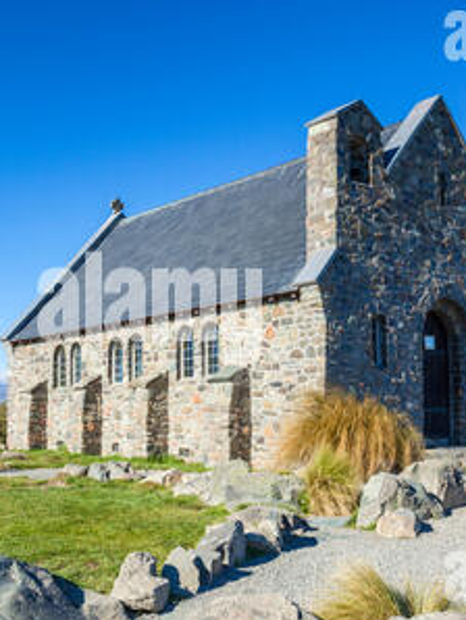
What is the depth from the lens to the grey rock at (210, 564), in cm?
642.0
